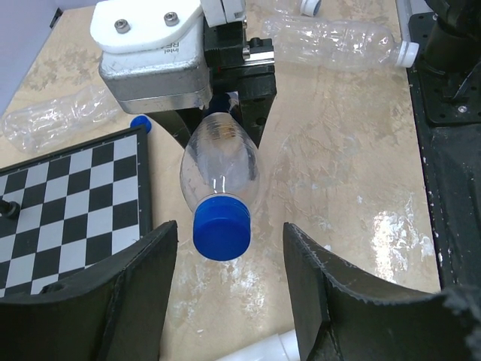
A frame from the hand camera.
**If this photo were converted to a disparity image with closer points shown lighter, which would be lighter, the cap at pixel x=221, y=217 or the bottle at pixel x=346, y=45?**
The cap.

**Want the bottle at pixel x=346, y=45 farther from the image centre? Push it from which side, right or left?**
Left.

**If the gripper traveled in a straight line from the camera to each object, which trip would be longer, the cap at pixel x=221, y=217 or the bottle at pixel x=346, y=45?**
The bottle.

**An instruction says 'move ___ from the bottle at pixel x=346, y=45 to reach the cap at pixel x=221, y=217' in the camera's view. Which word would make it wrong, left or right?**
Right.

